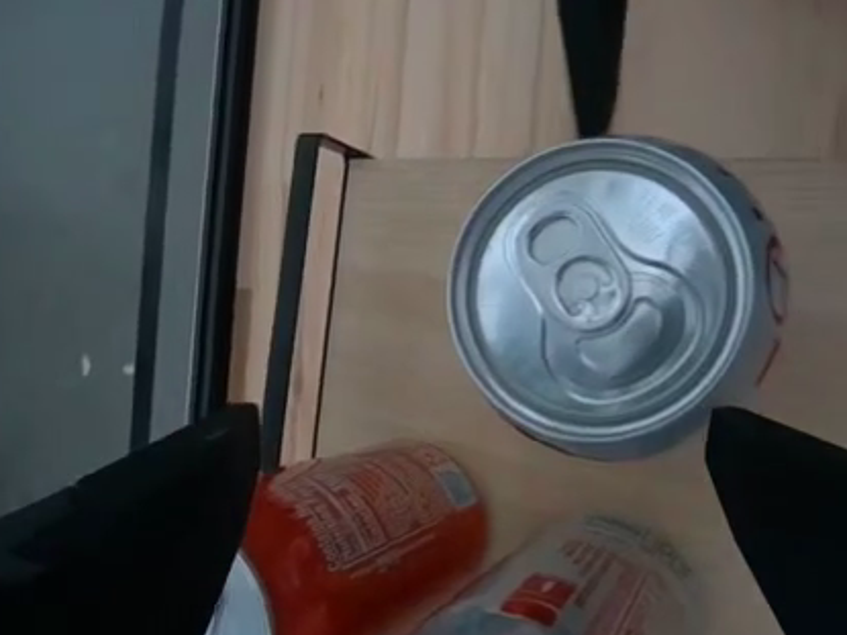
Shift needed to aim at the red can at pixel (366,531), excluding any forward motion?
left: 28 millimeters; down: 59 millimeters
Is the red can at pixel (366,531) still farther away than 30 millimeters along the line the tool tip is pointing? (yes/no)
yes
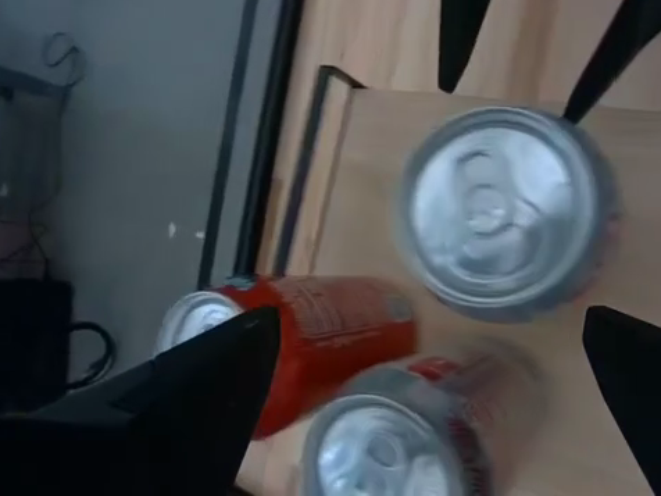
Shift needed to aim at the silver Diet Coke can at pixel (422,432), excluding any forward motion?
left: 3 millimeters; down: 32 millimeters
